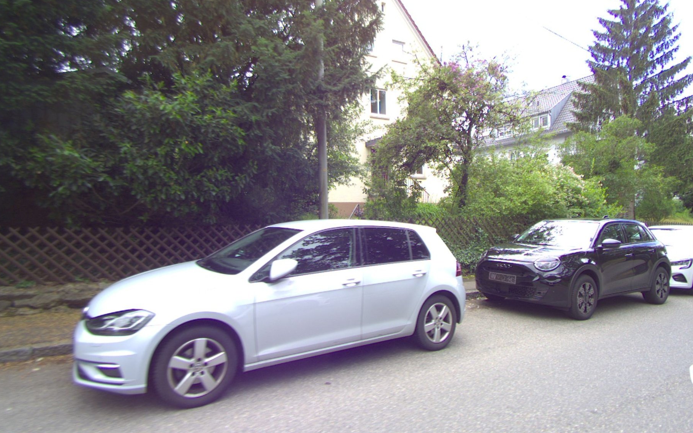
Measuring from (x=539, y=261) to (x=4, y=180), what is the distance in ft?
25.9

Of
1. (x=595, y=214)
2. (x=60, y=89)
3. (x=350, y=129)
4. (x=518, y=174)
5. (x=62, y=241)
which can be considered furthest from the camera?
(x=595, y=214)

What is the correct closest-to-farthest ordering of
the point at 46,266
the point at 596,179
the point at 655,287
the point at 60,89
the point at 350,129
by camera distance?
the point at 60,89, the point at 46,266, the point at 655,287, the point at 350,129, the point at 596,179

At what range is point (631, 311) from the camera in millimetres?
6205

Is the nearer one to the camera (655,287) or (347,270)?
(347,270)

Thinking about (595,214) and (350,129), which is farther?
(595,214)

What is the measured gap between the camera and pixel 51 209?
5443 millimetres

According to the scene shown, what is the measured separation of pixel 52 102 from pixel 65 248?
221cm

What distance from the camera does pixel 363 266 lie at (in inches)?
149

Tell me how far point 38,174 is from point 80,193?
3.12 feet

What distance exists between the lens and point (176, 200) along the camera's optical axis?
5.77 m

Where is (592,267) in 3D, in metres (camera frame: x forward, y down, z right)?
(6.09, 0.79, 3.95)

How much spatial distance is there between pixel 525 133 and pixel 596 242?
230 inches

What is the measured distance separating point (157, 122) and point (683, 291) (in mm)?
10509

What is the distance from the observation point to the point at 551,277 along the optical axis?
578cm

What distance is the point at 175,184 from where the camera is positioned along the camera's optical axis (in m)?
5.52

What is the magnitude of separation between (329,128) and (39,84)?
519cm

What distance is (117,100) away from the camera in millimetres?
5487

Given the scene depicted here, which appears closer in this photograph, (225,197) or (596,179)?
(225,197)

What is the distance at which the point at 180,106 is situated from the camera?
4.98m

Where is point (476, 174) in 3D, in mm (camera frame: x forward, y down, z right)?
(11860, -1248, 4066)

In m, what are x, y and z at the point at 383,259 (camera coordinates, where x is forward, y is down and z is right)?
(3.96, 0.43, 0.39)

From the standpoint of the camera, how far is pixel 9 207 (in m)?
6.62
